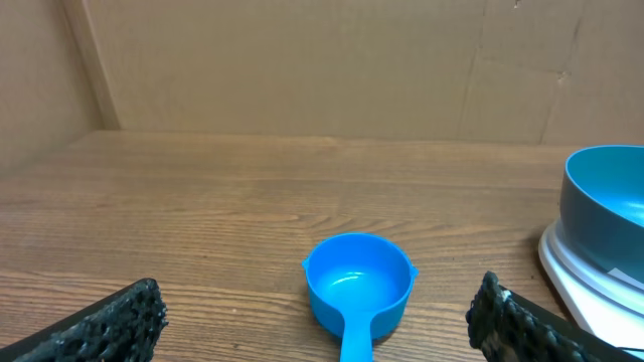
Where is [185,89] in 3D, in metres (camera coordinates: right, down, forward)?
(-0.260, -0.173, 0.615)

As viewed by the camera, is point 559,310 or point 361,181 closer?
point 559,310

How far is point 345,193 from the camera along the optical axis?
452 mm

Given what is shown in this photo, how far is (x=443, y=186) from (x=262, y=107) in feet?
1.166

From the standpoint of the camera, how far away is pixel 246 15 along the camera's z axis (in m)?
0.538

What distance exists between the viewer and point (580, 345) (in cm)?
6.0

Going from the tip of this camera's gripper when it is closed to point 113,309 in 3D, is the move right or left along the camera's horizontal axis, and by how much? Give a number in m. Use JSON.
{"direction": "left", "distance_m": 0.048}

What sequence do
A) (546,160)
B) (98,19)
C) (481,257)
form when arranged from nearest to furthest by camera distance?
(481,257), (546,160), (98,19)

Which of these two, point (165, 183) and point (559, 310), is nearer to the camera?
point (559, 310)

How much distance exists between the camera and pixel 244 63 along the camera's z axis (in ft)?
1.897

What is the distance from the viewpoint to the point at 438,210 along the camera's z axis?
0.416 meters

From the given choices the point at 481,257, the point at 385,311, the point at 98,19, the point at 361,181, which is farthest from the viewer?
the point at 98,19

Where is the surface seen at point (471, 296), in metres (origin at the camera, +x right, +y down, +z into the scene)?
(0.137, 0.106, 0.300)

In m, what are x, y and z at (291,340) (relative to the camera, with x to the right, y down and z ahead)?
(-0.026, 0.129, 0.265)

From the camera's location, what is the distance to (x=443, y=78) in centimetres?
55.3

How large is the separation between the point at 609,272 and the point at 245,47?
56.5cm

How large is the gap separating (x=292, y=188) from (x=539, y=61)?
1.469ft

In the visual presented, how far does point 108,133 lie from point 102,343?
28.16 inches

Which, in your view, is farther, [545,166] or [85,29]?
[85,29]

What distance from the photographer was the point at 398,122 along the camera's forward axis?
600 millimetres

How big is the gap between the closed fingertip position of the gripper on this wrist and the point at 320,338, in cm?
19.5

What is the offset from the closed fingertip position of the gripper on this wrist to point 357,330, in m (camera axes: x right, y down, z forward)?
(0.023, 0.063, 0.117)

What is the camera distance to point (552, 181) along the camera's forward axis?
0.472 meters

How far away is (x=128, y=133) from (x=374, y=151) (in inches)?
19.45

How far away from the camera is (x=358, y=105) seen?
592 mm

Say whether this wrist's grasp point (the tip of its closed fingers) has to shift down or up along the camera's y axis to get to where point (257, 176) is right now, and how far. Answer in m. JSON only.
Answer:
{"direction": "up", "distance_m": 0.042}
